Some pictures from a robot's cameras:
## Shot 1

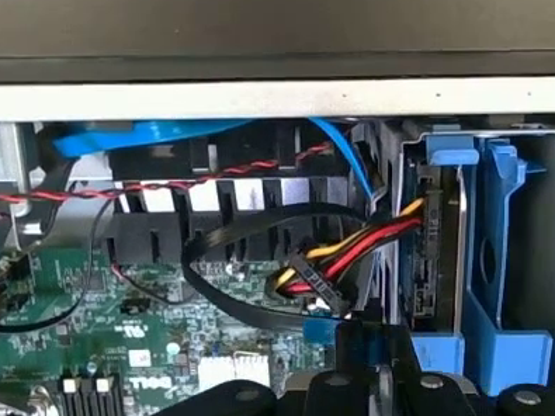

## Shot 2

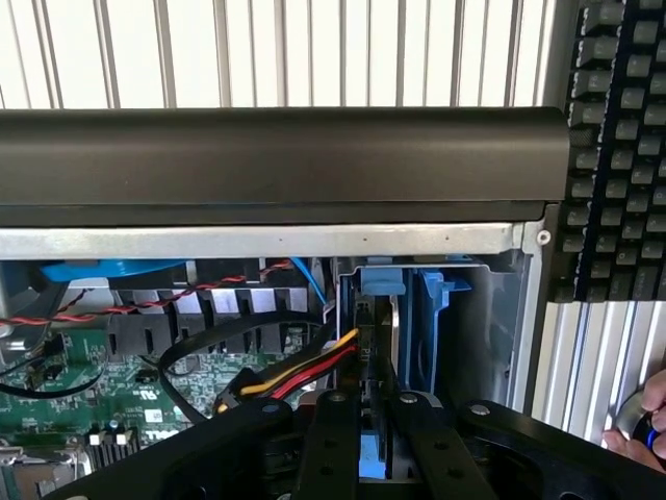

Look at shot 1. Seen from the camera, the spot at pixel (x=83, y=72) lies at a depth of 17cm.
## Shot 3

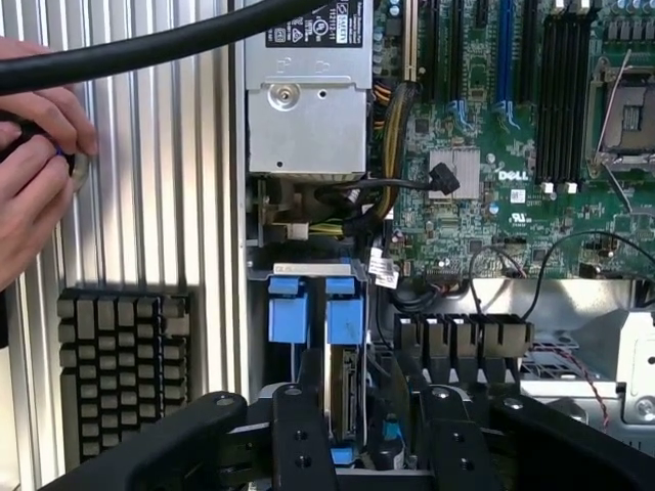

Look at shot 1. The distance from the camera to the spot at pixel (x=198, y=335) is 36cm.
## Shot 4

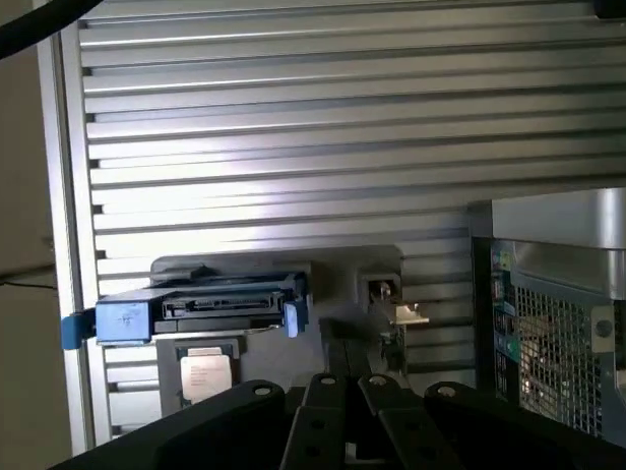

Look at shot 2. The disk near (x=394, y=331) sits 17cm from the camera.
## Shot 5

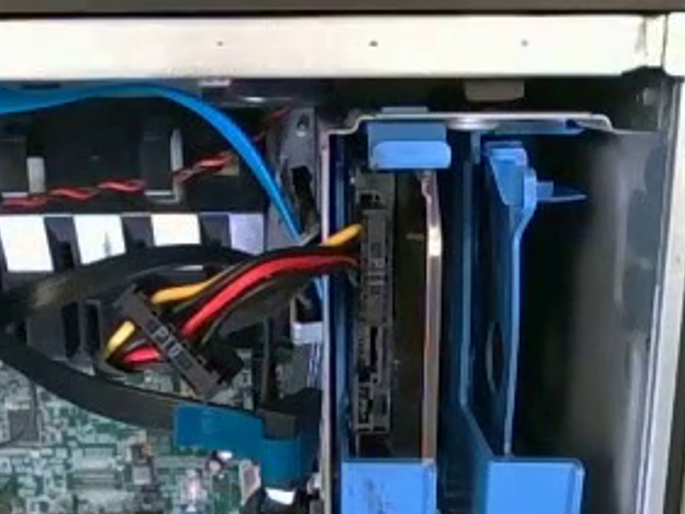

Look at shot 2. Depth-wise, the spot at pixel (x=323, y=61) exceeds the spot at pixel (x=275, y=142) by 16cm.
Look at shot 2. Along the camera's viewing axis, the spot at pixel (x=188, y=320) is 23cm out.
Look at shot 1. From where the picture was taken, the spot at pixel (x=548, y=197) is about 22cm away.
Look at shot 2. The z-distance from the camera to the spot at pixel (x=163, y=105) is 29cm.
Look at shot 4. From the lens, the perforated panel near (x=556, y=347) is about 25cm away.
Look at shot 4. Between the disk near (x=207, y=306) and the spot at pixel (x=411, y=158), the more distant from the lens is the spot at pixel (x=411, y=158).
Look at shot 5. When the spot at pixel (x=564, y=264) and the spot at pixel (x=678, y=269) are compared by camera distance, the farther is the spot at pixel (x=564, y=264).
